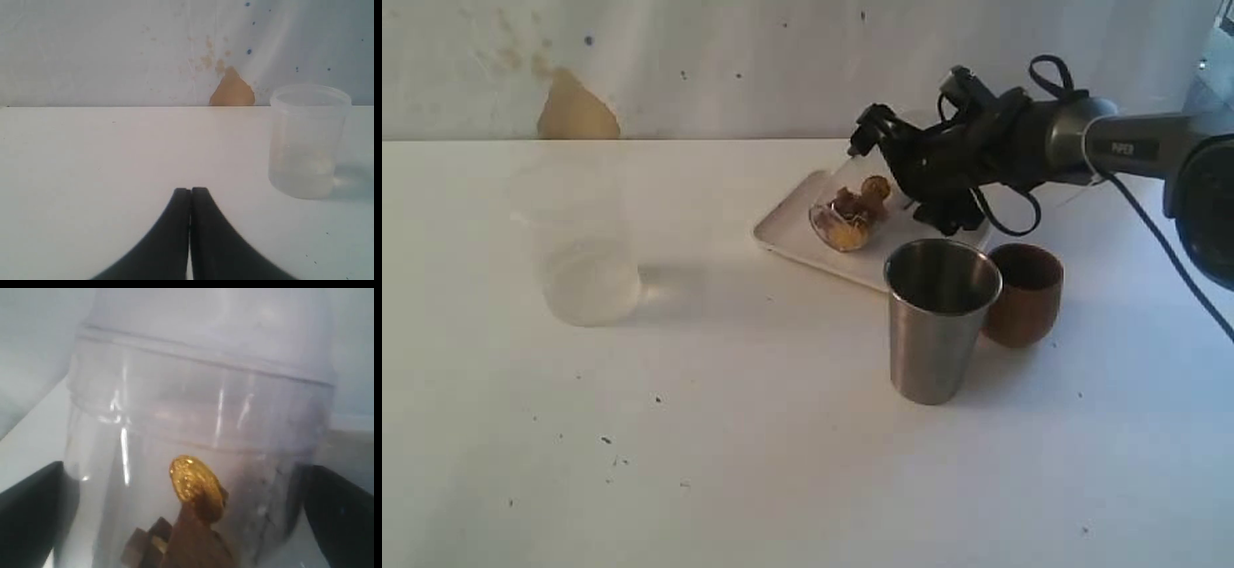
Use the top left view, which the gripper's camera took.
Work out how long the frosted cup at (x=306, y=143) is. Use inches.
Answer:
Along its longest axis, the frosted cup at (x=306, y=143) measures 6.3in.
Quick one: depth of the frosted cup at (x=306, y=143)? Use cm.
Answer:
Seen from the camera, the frosted cup at (x=306, y=143) lies at a depth of 36.7cm.
